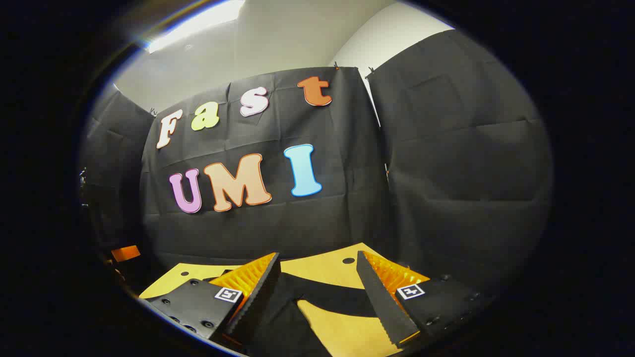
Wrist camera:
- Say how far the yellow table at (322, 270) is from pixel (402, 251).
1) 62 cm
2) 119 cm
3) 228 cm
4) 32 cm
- 1)
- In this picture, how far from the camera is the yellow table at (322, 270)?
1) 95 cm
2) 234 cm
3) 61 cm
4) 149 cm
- 3)
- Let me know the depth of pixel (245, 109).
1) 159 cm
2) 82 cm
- 2)
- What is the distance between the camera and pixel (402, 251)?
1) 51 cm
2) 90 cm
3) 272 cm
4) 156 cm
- 2)
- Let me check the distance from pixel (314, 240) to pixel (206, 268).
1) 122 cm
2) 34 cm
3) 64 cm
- 3)
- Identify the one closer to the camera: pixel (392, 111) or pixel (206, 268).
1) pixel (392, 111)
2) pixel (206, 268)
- 2)
